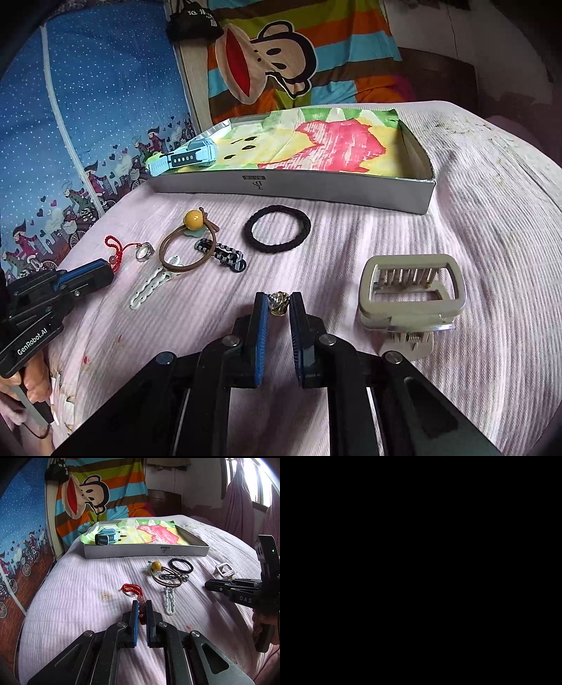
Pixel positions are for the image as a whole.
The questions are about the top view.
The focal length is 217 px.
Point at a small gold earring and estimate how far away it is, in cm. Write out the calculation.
Position in the image: (278, 302)
Opposite edges: (279, 291), (279, 316)
Span in the image = 316 - 291 = 25 px
Actual span ~ 1.5 cm
Distance = focal length * actual span / span in the image = 217 * 1.5 / 25 = 13.0 cm
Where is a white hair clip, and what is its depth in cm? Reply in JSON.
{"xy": [151, 284], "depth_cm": 14.7}
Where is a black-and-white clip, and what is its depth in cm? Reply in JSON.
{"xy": [225, 254], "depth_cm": 16.3}
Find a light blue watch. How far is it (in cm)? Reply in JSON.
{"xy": [186, 160], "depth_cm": 25.5}
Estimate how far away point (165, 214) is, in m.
0.225
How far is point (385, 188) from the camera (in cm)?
15.7
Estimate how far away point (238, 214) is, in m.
0.200
